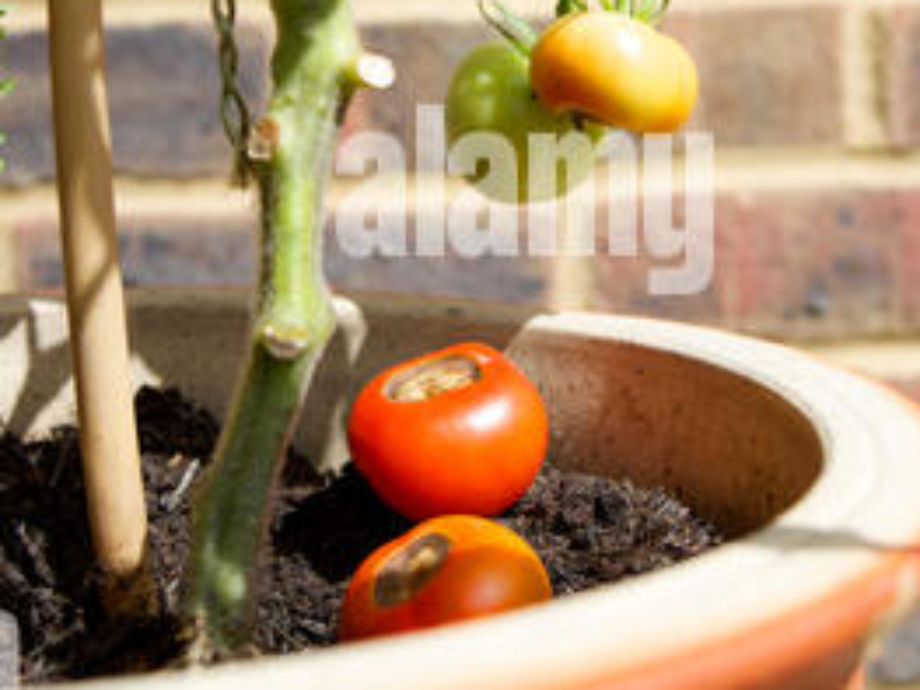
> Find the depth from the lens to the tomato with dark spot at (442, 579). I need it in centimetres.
The tomato with dark spot at (442, 579) sits about 67.6 cm away.
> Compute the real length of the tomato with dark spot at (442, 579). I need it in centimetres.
I'd say 5.5 cm.
